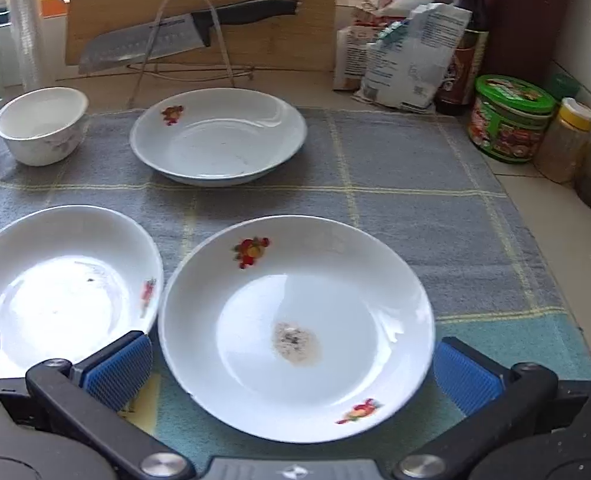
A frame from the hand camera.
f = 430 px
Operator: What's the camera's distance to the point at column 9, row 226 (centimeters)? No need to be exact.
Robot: 32 cm, roughly.
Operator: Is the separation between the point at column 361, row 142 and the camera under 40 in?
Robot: yep
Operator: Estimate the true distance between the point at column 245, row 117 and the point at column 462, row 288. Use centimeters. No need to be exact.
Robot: Close to 30 cm.
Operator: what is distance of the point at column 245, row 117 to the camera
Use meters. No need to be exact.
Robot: Its depth is about 0.49 m.
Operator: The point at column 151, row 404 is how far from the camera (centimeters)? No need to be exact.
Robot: 26 cm.
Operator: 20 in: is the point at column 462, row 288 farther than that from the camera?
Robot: nope
